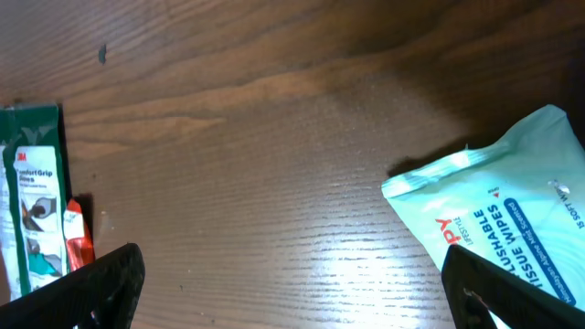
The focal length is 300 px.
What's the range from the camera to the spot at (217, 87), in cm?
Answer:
Roughly 21.1 cm
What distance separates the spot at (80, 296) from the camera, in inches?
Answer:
Roughly 2.7 in
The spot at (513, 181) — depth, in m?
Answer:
Roughly 0.131 m
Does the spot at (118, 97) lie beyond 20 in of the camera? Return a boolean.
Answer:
False
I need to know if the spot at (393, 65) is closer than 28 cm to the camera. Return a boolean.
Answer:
True
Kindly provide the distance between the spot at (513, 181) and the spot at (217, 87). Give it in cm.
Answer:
Roughly 18.2 cm
